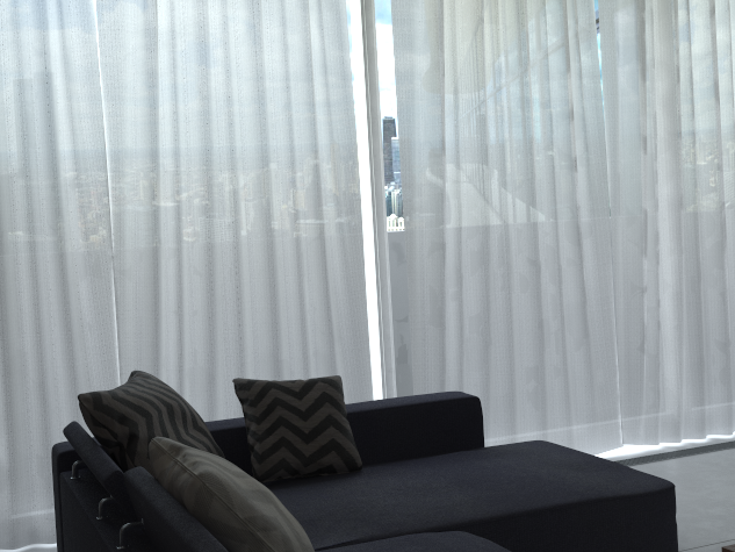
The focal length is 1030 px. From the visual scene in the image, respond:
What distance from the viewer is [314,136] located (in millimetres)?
4402

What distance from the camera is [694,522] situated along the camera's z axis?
397 centimetres

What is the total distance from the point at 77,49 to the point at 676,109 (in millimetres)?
2913

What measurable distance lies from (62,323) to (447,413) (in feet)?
5.10

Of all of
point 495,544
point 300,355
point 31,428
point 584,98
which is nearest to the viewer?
point 495,544

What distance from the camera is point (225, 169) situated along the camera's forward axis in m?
4.30

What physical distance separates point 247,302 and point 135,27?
1240 millimetres

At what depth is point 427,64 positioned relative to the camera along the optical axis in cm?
461

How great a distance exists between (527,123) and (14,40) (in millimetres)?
2299

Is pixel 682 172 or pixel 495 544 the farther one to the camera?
pixel 682 172

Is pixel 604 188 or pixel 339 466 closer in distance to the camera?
pixel 339 466

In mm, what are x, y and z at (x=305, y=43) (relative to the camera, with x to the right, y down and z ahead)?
(-265, -1000, 4379)

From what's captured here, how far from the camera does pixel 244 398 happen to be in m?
3.67

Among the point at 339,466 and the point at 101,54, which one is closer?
the point at 339,466

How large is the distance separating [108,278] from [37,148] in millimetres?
587

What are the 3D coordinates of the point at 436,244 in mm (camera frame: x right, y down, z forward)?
(307, -142, 4625)

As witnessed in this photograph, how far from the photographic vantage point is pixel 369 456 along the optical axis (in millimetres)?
3885

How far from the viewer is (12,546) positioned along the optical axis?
398 cm

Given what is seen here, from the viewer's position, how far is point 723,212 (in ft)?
17.3

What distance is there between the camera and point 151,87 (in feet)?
13.4

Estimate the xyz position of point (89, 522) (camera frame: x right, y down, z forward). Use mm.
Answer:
(-760, 673, 2804)

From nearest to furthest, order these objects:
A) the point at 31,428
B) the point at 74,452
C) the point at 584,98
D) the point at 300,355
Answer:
the point at 74,452 → the point at 31,428 → the point at 300,355 → the point at 584,98

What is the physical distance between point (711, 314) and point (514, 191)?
51.6 inches
